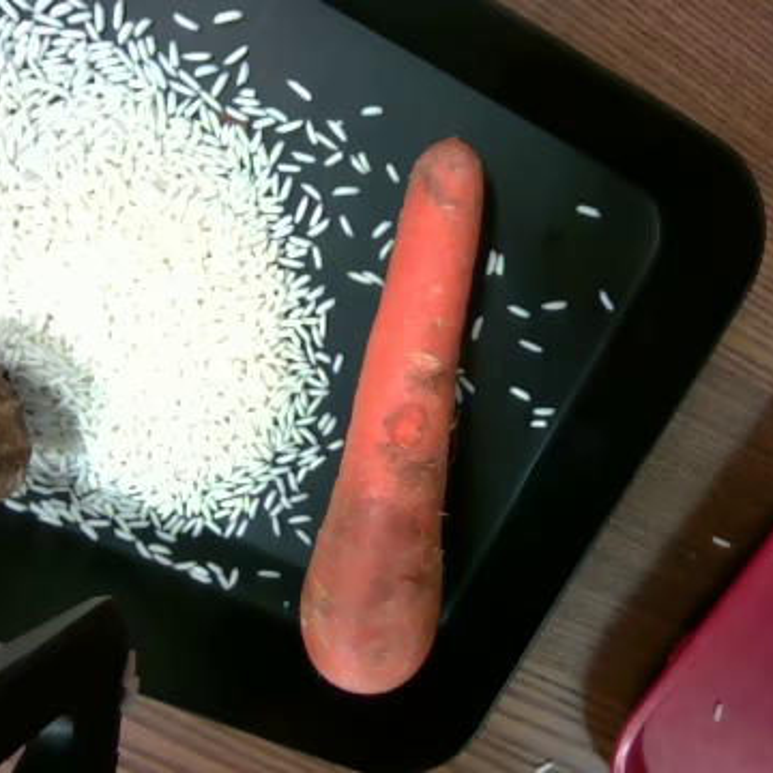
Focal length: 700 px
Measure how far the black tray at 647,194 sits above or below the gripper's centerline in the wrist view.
up by 36 mm
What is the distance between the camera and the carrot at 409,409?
approx. 181 mm
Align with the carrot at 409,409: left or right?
left
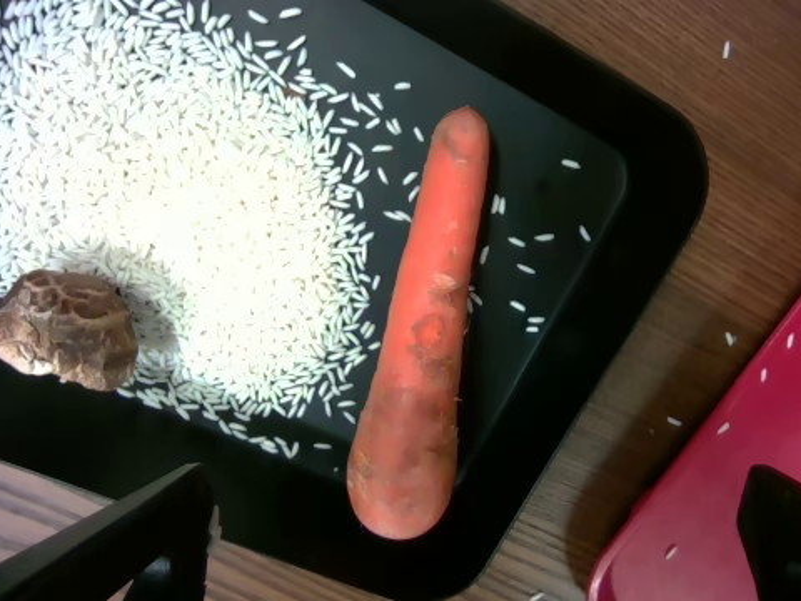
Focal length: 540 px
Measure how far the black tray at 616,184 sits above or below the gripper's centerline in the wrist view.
up by 24 mm
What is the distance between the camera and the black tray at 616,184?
approx. 197 mm
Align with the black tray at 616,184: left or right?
right
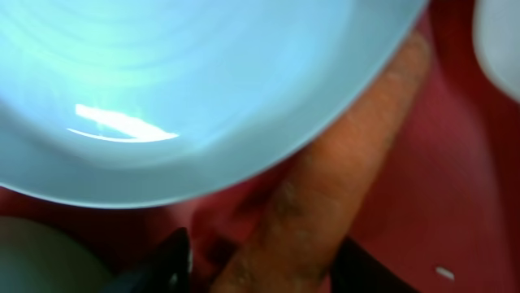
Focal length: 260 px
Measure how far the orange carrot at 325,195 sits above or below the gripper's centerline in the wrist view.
up by 28 mm
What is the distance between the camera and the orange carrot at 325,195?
approx. 74 mm
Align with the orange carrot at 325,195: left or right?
right
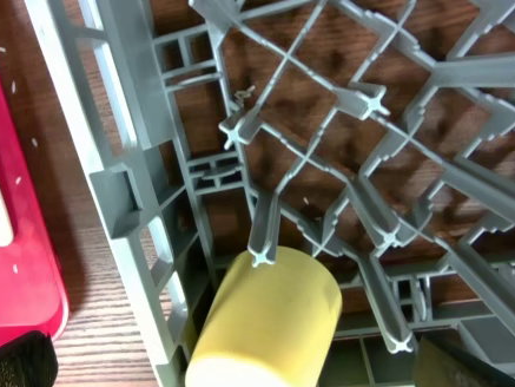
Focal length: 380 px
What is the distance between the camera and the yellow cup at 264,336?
approx. 177 mm
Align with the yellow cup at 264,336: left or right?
right
